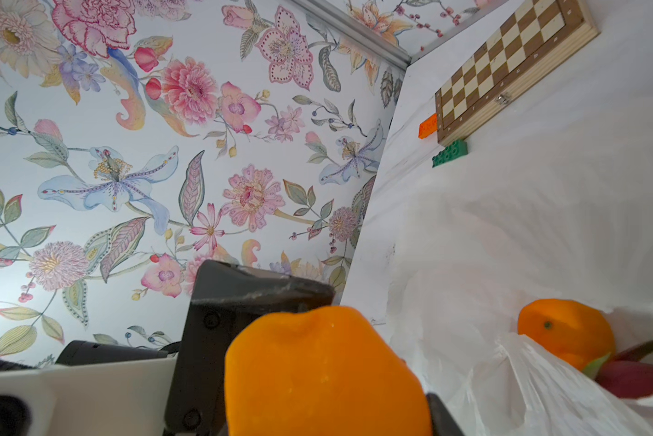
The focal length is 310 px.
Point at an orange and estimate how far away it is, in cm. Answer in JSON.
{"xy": [328, 416], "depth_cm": 7.3}
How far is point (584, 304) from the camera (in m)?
0.291
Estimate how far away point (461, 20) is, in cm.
68.0
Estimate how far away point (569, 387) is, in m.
0.227
